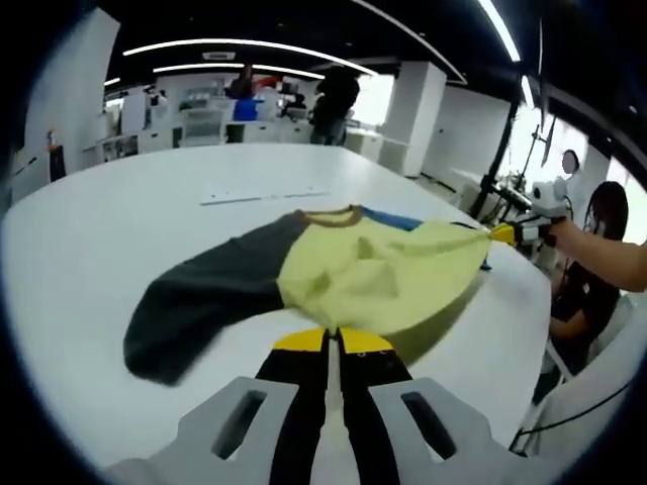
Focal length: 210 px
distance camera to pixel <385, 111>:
449 cm.
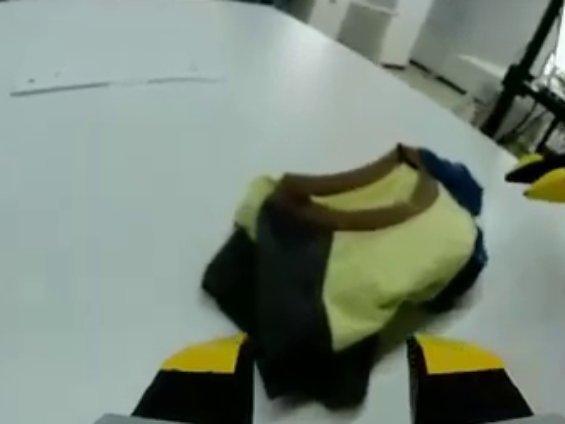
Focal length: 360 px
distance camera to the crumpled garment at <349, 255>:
21 cm.
